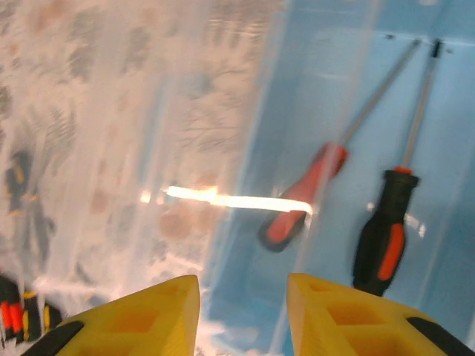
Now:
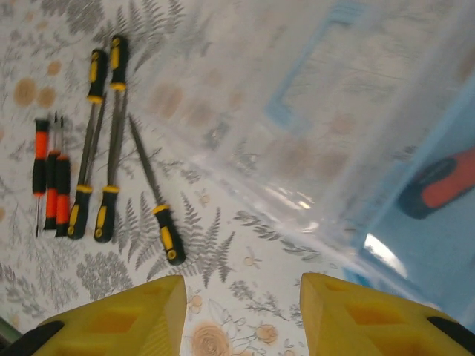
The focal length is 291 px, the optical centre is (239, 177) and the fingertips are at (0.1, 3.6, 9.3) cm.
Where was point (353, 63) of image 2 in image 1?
[197, 124]
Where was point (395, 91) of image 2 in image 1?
[239, 139]
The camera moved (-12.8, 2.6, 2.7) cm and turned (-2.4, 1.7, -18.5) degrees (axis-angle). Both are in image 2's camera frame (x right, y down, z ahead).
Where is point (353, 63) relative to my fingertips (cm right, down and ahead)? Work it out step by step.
In image 1: (197, 124)
Lens distortion: small
Corrected for the turn = (197, 124) rotated by (2.4, -1.7, 18.5) degrees = (209, 99)
Parallax in x = 209 − 353 = -144 px
Pixels from centre = 209 − 239 = -30 px
Depth = (focal length × move right − pixels from centre × move ahead) / parallax = (291 × (-12.8) − (-30) × 2.7) / (-144) = (-3724.8 − (-81)) / (-144) = -3643.8 / (-144) = 25.3 cm
Right of the camera ≈ 10.0 cm
Down from the camera ≈ -10.1 cm
Offset = (right, down, depth) − fingertips = (10.0, -10.1, 25.3) − (0.1, 3.6, 9.3) = (9.9, -13.7, 16.0) cm
Would the fingertips close on that exact spot? no
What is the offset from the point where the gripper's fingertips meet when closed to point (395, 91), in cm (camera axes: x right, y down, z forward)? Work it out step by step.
In image 1: (239, 139)
Lens distortion: small
Corrected for the turn = (239, 139) rotated by (2.4, -1.7, 18.5) degrees = (245, 127)
Parallax in x = 245 − 395 = -150 px
Pixels from centre = 245 − 239 = 6 px
Depth = (focal length × move right − pixels from centre × move ahead) / parallax = (291 × (-12.8) − 6 × 2.7) / (-150) = (-3724.8 − 16.2) / (-150) = -3741 / (-150) = 24.9 cm
Right of the camera ≈ 13.5 cm
Down from the camera ≈ -7.5 cm
Offset = (right, down, depth) − fingertips = (13.5, -7.5, 24.9) − (0.1, 3.6, 9.3) = (13.4, -11.1, 15.6) cm
Would the fingertips close on that exact spot? no
